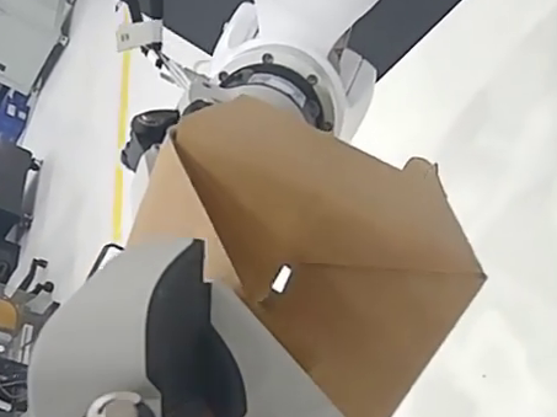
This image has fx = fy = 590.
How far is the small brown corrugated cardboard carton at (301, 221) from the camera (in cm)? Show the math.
True size ≈ 9.4 cm
Edges: (184, 120), (440, 342)
Apparent size = √((440 − 184)² + (342 − 120)²) = 339 px
Depth = focal length × true size ÷ apparent size = 590 × 9.4 ÷ 339 = 16.4 cm
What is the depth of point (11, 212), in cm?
448.9
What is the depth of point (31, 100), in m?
5.957
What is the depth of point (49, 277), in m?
3.694
